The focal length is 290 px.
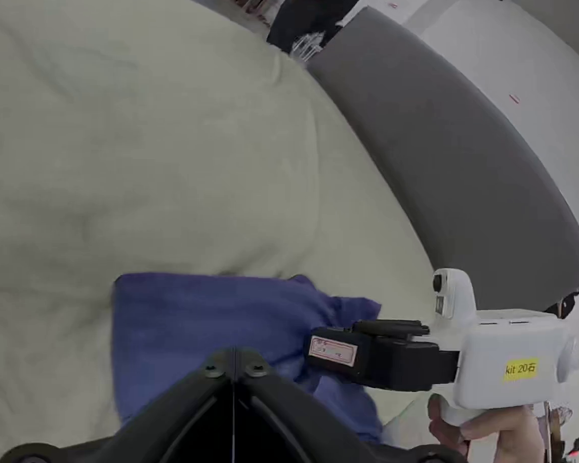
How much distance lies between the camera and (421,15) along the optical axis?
5.725 m

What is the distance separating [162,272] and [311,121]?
0.704 metres

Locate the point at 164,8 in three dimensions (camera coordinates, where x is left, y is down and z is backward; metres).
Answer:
(0.340, -0.676, -0.632)

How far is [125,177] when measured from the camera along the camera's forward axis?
25.6 cm

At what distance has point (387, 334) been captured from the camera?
22.4cm

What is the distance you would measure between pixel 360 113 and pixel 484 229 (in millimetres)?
684

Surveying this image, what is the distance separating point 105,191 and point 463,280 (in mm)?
330

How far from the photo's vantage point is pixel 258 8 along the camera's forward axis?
18.715ft

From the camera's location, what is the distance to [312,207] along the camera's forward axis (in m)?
0.505

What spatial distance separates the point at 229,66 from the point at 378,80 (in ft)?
2.419

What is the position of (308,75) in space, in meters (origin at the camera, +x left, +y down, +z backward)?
(-0.121, -0.764, -1.297)

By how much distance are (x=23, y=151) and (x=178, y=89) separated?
30.2 cm

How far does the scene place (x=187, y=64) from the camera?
1.624 ft

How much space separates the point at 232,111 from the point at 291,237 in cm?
27.4

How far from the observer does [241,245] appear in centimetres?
32.9

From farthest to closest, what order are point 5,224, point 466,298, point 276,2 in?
point 276,2
point 466,298
point 5,224

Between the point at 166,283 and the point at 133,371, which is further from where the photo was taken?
the point at 166,283

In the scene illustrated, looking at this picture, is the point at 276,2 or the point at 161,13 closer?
the point at 161,13

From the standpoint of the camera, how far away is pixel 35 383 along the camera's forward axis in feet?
0.385

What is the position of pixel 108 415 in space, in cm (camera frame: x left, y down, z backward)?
(11.6, 12.9, -14.3)

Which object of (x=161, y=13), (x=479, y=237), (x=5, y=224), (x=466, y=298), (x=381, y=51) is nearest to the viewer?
(x=5, y=224)

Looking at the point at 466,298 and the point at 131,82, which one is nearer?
the point at 466,298

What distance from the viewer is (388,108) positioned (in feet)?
3.489
